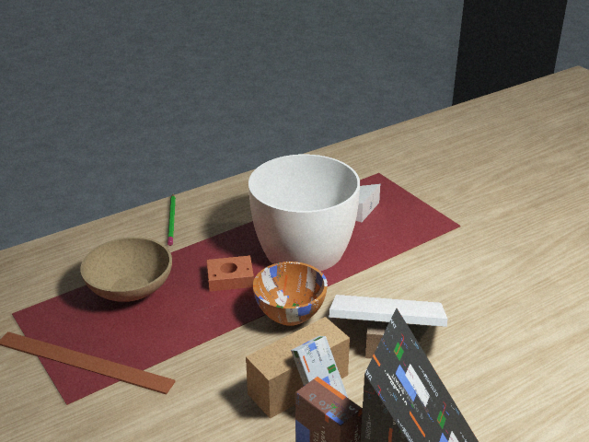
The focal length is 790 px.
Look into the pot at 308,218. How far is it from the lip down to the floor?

0.118 metres

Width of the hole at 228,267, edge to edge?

0.025 metres

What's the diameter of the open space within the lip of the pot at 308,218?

0.153 metres

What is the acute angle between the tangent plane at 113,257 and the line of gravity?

36 degrees

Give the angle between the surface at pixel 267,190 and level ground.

84 degrees

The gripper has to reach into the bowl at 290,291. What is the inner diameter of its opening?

0.091 metres

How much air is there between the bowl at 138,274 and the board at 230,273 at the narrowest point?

0.052 metres

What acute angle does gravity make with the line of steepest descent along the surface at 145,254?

36 degrees

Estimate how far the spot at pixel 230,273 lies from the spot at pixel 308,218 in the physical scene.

0.158 metres

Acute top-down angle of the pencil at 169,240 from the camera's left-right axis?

85 degrees

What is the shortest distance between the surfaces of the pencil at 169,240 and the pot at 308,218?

0.134 metres

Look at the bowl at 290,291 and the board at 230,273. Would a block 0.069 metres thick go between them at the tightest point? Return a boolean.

false

